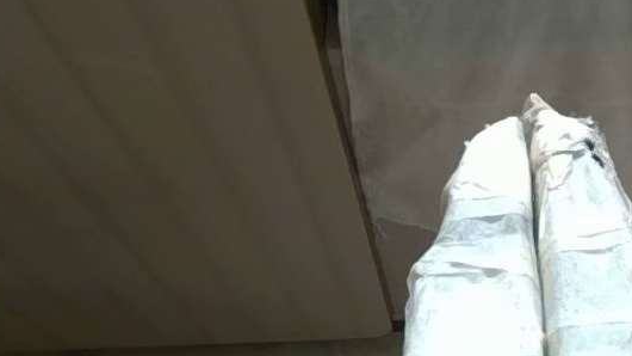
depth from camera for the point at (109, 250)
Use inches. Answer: 22.2 inches
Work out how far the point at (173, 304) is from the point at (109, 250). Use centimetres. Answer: 10.0 centimetres
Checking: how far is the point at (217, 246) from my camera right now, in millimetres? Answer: 551 millimetres
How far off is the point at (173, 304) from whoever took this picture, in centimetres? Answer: 64.6 centimetres
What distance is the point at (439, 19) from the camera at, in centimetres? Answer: 36.7 centimetres
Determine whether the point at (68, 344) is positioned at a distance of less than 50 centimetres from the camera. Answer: no
